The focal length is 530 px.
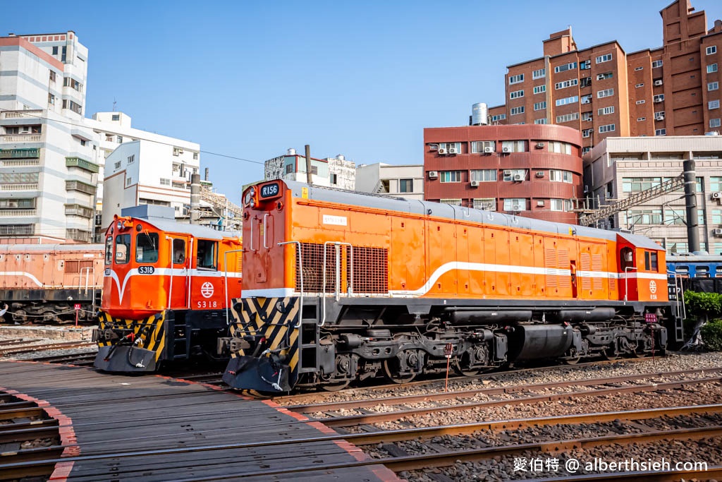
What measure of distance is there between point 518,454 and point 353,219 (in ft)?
16.2

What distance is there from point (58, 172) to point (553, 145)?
146 ft

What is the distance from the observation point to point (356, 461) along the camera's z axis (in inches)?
198

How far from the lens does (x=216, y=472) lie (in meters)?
4.77

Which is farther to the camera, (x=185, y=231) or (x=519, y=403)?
(x=185, y=231)

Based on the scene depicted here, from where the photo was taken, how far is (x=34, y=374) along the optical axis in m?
11.1

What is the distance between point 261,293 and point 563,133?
42.0m

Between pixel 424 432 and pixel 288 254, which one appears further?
pixel 288 254

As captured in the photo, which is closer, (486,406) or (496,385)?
(486,406)

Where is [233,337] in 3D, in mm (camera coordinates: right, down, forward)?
(-2125, 1613, 8891)

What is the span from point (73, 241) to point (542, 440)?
49399 millimetres

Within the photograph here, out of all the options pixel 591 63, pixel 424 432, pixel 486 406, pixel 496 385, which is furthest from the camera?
pixel 591 63

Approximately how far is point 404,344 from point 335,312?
1561 millimetres

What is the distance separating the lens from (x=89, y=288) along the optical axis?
23.7m

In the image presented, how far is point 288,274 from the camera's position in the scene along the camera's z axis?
8.56 meters

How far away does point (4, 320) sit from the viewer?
24766 millimetres

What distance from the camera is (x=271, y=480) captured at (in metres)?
4.59

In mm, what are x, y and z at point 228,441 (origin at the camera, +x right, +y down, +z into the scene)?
(-1428, 2162, 5750)

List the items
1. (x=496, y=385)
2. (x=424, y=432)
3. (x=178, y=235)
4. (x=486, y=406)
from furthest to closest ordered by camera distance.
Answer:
(x=178, y=235)
(x=496, y=385)
(x=486, y=406)
(x=424, y=432)

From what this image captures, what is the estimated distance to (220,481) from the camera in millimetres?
4562

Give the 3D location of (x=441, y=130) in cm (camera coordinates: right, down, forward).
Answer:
(680, -926, 4484)

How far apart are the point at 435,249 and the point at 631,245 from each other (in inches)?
272

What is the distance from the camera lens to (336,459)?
513 centimetres
